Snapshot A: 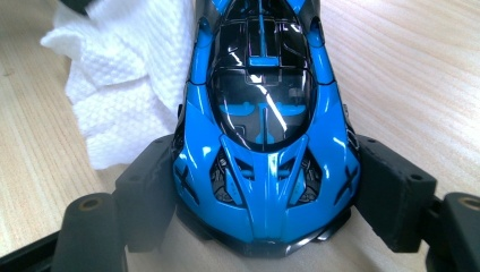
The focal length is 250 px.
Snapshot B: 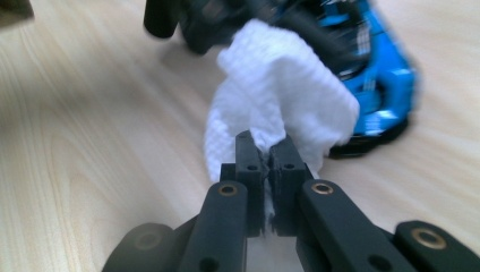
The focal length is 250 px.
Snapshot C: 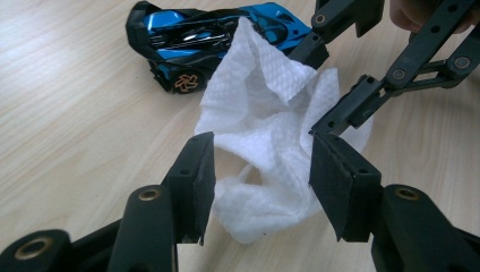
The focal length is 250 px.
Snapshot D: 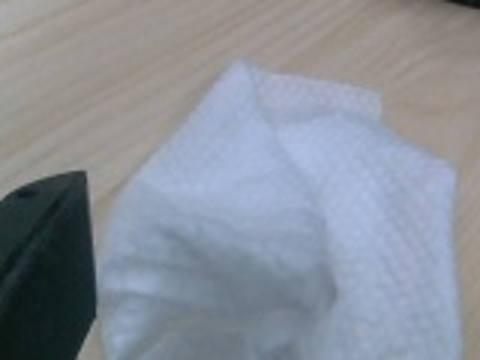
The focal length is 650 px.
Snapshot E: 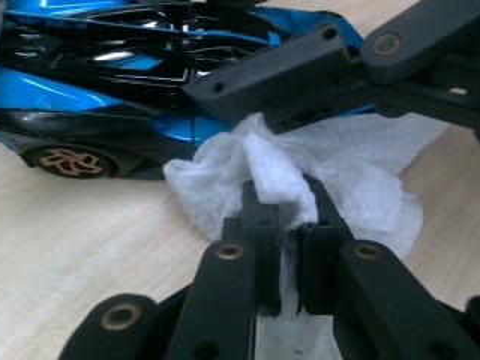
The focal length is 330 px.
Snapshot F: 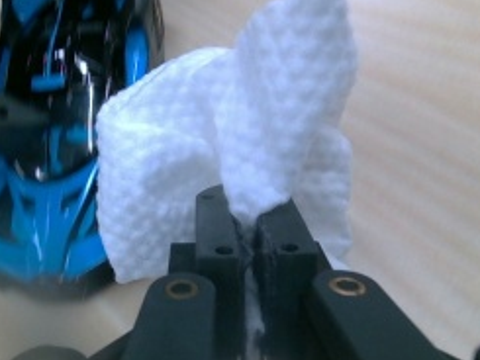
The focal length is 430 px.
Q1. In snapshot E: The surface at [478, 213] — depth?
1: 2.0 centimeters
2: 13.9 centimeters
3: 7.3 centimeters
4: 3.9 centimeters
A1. 2

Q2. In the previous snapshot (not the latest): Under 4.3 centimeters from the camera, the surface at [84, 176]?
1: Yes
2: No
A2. 2

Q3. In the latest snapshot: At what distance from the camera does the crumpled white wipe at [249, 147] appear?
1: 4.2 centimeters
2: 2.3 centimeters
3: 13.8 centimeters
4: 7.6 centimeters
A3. 4

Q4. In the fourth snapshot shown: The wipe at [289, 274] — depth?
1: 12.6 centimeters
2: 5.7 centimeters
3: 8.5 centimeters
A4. 1

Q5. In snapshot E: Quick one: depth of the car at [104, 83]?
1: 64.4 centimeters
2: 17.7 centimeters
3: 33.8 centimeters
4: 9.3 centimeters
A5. 4

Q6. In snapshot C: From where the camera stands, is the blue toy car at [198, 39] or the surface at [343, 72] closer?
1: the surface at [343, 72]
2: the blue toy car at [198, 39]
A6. 2

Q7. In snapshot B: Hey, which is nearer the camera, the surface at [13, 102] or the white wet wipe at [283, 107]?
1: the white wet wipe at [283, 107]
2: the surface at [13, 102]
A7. 1

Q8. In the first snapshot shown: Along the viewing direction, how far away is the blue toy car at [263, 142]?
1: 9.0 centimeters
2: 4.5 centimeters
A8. 1

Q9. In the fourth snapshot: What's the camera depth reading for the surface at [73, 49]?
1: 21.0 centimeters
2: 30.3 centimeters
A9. 1

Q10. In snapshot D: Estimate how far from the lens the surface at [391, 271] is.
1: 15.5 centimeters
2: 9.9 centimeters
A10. 1

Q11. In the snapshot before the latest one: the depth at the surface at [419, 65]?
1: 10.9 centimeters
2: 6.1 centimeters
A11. 2

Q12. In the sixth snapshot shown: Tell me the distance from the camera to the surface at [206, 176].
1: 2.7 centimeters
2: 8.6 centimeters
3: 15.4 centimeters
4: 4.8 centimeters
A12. 2

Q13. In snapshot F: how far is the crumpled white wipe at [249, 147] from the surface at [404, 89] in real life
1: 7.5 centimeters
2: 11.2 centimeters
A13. 2

